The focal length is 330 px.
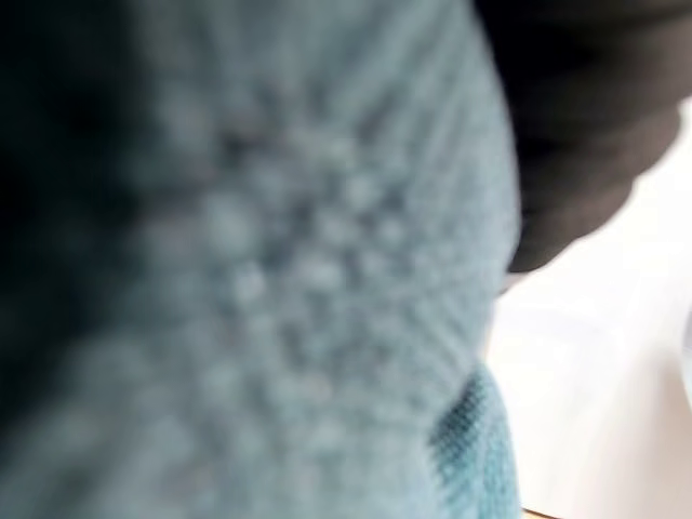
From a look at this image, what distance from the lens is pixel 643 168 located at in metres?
0.080

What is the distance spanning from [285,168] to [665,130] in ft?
0.278

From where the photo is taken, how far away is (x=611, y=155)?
2.85 inches

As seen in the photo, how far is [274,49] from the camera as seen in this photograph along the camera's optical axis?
29mm

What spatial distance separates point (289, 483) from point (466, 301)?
3.3 centimetres

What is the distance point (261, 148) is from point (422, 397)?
4.4 centimetres

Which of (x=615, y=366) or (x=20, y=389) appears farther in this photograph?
(x=615, y=366)

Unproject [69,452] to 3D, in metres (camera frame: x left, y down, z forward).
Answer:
(0.050, 0.032, 0.058)

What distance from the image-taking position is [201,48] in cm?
3.1

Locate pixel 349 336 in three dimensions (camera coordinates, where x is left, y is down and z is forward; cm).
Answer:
(0.1, 1.2, 6.0)

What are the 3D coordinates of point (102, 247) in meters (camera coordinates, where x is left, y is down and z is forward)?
(0.022, -0.002, 0.028)

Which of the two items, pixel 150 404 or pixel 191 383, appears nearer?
pixel 150 404

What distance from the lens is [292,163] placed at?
2.24 inches

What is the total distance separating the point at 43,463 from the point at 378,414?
0.188ft

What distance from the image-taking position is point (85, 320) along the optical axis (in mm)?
31

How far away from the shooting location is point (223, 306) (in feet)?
0.173

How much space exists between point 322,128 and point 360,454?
42 mm

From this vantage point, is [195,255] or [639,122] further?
[639,122]

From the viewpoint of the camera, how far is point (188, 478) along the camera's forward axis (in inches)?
1.45

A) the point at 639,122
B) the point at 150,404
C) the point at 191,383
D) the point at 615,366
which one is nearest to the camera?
the point at 150,404

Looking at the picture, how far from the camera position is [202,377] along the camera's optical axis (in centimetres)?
5.0

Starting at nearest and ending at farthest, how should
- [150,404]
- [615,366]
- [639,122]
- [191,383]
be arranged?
[150,404]
[191,383]
[639,122]
[615,366]

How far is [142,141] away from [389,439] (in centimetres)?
4.6
